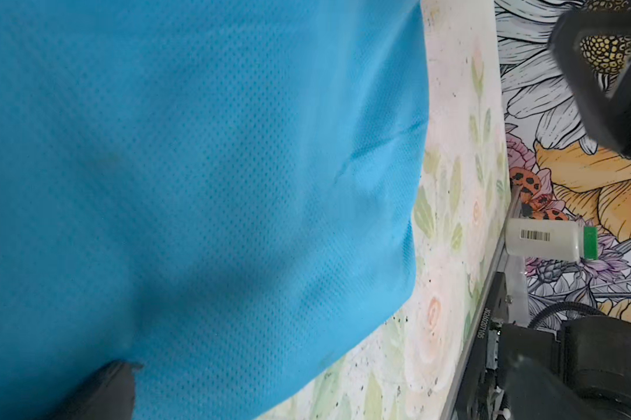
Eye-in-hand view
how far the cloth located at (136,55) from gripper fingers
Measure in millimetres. 83
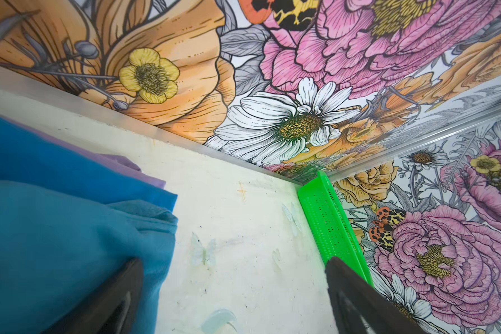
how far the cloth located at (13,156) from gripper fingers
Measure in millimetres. 117
